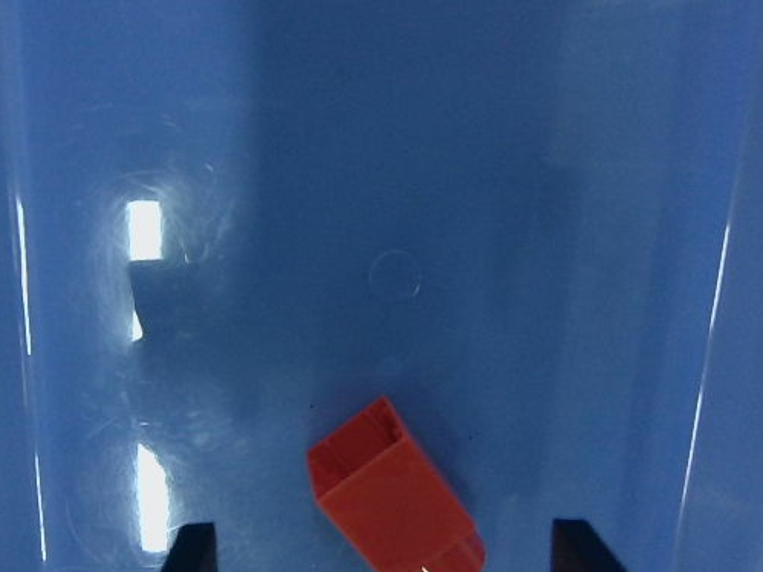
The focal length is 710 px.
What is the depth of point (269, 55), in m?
0.193
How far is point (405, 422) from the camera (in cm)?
22.5
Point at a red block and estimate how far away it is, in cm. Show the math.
Pixel: (390, 502)
Edge pixels: (352, 543), (444, 478)
Size in the image = √((444 − 352)² + (543 − 478)²) = 113 px
Real size ≈ 3.2 cm
Depth = focal length × real size / size in the image = 710 × 3.2 / 113 = 20.1 cm
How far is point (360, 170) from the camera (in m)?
0.204
